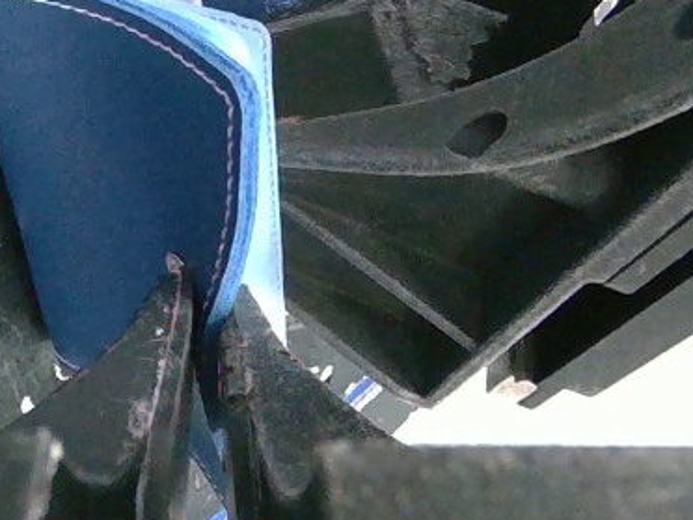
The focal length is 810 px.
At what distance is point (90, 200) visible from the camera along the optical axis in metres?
0.150

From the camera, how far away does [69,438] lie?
0.250 ft

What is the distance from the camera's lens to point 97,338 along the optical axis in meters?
0.177

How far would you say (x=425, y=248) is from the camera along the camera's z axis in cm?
15.4

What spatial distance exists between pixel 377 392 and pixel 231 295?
0.866ft

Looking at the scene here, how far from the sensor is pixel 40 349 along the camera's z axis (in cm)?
20.1

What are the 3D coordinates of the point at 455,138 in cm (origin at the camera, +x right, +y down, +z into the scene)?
(1.6, -1.9, 12.7)

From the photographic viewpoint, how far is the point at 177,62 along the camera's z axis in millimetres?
119

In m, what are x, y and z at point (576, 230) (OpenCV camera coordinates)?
(0.035, -0.005, 0.132)

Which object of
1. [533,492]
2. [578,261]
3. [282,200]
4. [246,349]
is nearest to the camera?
[533,492]

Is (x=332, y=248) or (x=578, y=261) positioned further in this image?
(x=332, y=248)

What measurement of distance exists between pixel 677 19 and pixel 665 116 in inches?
0.51

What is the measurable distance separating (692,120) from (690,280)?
30 millimetres

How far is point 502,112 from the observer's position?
0.124 metres

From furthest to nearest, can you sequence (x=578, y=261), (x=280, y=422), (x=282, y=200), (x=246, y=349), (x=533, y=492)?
(x=282, y=200), (x=578, y=261), (x=246, y=349), (x=280, y=422), (x=533, y=492)

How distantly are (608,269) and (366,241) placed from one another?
0.141ft

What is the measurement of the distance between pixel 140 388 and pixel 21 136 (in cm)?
8.3

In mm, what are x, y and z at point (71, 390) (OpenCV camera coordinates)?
(-32, 15, 91)

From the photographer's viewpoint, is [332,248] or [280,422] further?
[332,248]

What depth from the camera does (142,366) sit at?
99 millimetres

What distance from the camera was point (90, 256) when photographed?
16.1cm

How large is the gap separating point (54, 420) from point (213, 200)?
51 millimetres

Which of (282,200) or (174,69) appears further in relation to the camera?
(282,200)
